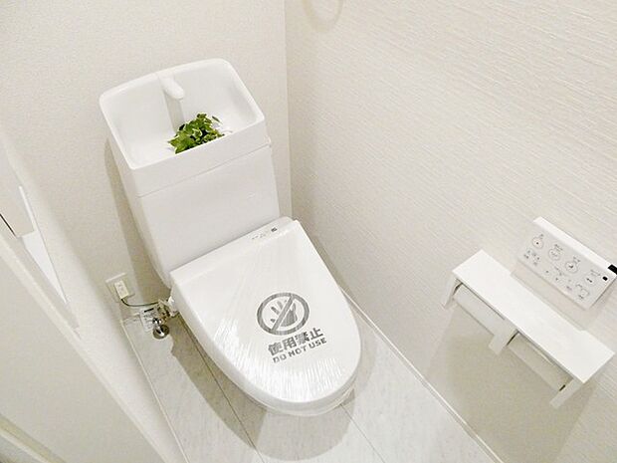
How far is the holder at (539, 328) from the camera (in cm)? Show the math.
Endpoints: (458, 264), (585, 383)
True size ~ 38.0 cm
Apparent size = sqrt((585 - 458)**2 + (383 - 264)**2) = 174 px
Focal length ~ 430 px
Distance = focal length * true size / apparent size = 430 * 38.0 / 174 = 93.9 cm
